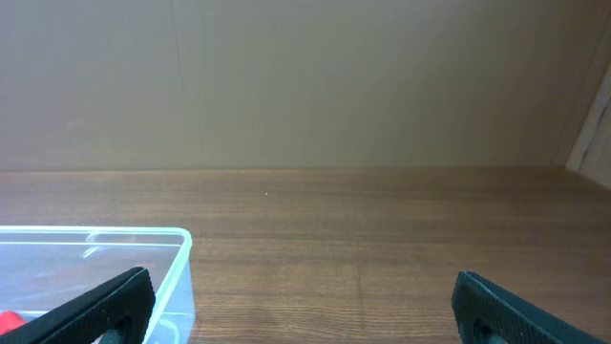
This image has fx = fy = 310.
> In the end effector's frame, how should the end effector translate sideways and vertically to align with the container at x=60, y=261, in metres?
left by 0.236 m and down by 0.132 m
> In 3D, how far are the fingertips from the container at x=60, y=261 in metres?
0.315 m
